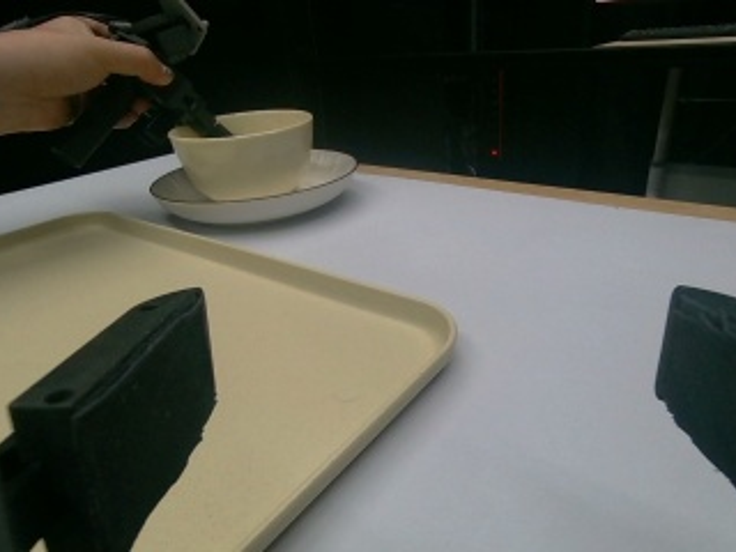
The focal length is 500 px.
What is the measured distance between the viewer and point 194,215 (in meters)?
0.388

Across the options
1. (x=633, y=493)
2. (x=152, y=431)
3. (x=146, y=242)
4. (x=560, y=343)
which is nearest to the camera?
(x=152, y=431)

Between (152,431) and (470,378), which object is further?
(470,378)

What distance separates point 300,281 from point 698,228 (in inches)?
10.78

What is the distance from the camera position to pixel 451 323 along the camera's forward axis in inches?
8.86

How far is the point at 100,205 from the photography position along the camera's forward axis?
0.495 meters

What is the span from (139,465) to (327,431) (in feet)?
0.415

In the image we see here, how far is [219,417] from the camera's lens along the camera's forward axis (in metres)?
0.201

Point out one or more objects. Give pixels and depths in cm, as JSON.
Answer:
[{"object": "bowl", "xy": [247, 148], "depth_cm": 39.2}]

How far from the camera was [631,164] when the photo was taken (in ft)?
5.217

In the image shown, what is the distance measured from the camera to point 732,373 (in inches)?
2.87

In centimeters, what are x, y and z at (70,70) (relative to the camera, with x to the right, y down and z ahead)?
(-20.2, -14.0, 34.5)

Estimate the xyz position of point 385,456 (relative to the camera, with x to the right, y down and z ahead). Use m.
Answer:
(0.006, 0.064, 0.178)

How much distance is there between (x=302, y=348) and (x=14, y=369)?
0.455 ft

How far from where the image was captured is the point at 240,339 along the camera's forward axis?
251mm

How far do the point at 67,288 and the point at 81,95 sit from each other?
170mm

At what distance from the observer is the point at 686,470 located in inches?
6.31

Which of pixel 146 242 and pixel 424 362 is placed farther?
pixel 146 242
